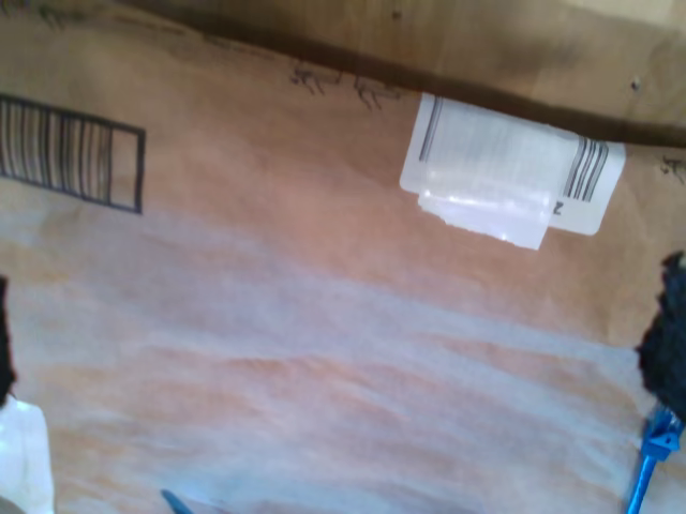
Edge to edge, the white shipping label at pixel column 510, row 170 spans 4 cm.
Between the white shipping label at pixel column 510, row 170 and the printed barcode at pixel column 71, row 150, the distance is 18 cm.
Measured along its longest side, the white shipping label at pixel column 510, row 170 is about 8 cm.
